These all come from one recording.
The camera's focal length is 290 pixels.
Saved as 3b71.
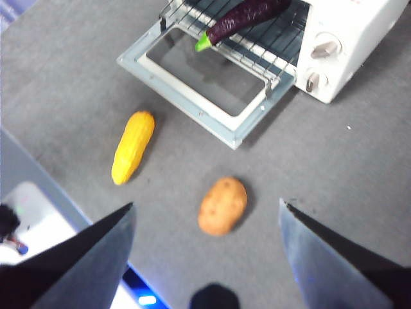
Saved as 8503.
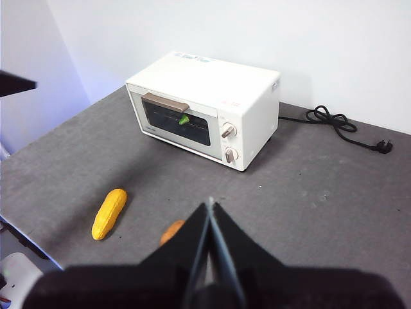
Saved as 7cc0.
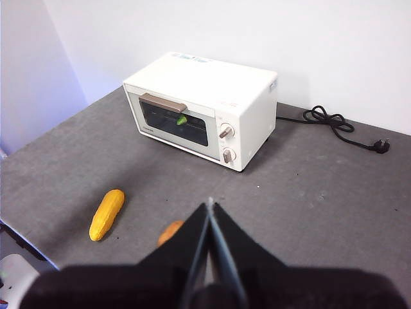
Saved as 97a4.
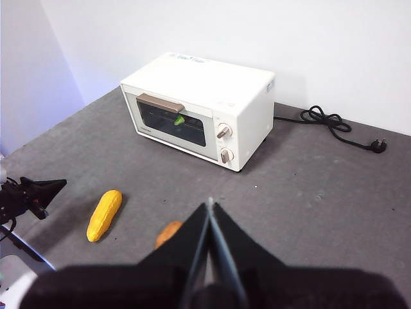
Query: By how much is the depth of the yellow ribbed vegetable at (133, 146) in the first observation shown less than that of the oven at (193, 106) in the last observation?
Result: 17.9 cm.
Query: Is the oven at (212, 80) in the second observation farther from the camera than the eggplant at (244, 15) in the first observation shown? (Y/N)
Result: Y.
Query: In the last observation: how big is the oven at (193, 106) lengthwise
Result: 42.5 cm.
